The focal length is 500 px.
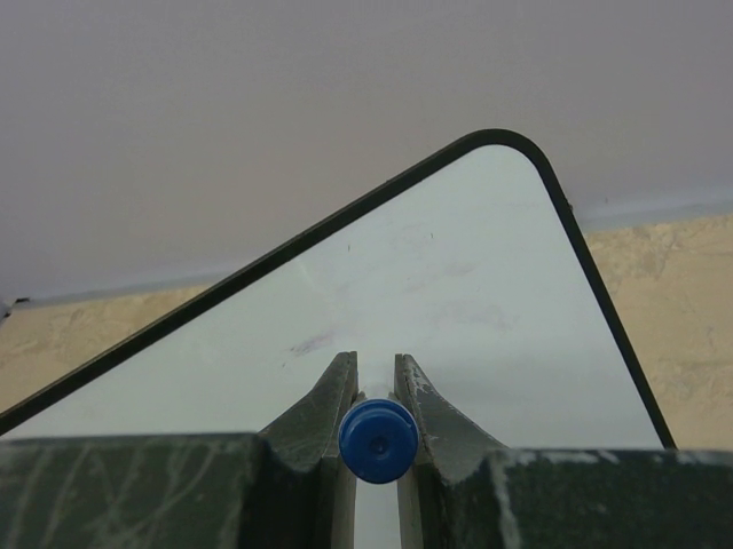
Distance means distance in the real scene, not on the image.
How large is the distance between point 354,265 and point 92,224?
61.0cm

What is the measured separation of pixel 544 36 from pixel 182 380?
1.278 ft

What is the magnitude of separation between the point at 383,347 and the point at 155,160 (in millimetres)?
483

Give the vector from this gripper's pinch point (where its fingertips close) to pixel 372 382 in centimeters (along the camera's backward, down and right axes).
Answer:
(-2.9, 1.0, -0.1)

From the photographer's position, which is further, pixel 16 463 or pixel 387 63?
pixel 387 63

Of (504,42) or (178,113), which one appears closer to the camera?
(504,42)

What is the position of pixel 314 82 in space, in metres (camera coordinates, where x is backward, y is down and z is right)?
(-0.468, -0.179, -0.048)

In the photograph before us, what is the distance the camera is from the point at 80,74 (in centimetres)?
50.4

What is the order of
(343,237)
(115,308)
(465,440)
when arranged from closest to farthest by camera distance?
(465,440) < (343,237) < (115,308)

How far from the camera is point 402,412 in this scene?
88 mm

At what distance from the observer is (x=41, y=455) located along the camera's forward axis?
0.114 ft

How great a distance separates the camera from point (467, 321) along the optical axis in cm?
18.1

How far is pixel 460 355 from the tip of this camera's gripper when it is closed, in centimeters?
4.7

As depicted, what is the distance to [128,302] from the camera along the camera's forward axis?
2.278 ft

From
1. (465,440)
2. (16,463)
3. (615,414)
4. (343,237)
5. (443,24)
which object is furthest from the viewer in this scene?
(443,24)

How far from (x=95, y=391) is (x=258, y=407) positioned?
53 millimetres

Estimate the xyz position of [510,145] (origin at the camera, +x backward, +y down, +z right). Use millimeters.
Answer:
(-176, -46, 51)

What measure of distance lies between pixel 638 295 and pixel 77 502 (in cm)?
47.0

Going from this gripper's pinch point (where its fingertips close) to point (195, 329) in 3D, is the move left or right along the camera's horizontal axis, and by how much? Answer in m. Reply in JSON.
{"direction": "left", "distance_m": 0.061}

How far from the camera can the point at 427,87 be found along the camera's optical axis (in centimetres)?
45.2

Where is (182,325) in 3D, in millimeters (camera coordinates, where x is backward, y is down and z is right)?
(-168, 17, -61)

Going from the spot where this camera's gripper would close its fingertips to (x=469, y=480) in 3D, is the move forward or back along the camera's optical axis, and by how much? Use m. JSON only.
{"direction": "back", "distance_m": 0.107}

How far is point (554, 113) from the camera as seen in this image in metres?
0.448

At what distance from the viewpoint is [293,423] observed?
90 millimetres

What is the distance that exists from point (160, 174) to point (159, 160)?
0.019 m

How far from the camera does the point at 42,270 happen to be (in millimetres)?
754

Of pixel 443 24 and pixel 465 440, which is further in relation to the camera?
pixel 443 24
